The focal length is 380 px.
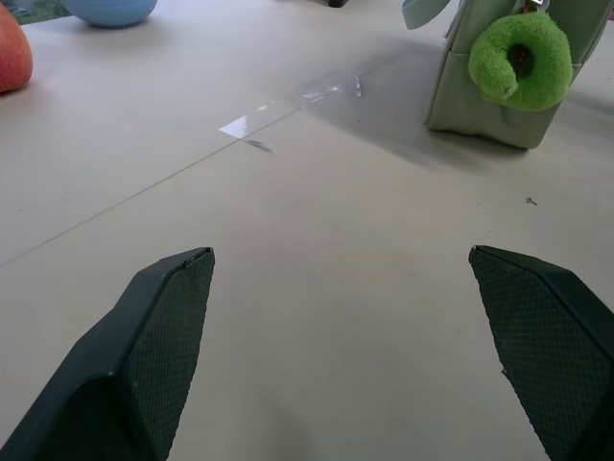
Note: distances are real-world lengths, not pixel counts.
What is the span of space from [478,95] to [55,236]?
0.937 feet

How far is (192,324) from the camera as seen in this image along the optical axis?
0.082 meters

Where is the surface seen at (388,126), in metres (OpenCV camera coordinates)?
(0.063, -0.082, 0.294)

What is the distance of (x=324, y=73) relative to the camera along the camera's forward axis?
370mm

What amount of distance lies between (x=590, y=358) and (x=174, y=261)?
80 mm

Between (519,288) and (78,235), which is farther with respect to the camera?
(78,235)

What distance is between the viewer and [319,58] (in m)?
0.401

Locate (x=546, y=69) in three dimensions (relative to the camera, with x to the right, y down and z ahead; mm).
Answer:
(146, -99, 228)

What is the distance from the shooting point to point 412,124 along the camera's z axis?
296mm

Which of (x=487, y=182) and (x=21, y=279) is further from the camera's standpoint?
(x=487, y=182)

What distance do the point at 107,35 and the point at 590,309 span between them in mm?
582

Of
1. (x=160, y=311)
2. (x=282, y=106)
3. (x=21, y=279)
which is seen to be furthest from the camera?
(x=282, y=106)

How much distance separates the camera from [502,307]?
0.285 ft

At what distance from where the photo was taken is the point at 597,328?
0.061 m

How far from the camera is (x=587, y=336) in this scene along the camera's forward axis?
2.44 inches

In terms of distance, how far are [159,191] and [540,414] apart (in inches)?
8.62

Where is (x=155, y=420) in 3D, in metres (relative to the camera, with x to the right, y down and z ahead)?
(-0.026, 0.032, 0.063)

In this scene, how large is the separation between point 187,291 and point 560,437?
7.6 cm

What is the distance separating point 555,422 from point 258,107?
0.302 m

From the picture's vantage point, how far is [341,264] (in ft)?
0.613

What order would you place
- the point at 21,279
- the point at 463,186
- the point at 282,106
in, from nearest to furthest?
the point at 21,279 → the point at 463,186 → the point at 282,106

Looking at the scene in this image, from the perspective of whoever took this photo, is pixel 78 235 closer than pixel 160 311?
No

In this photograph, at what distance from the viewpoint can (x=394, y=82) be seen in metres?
0.357
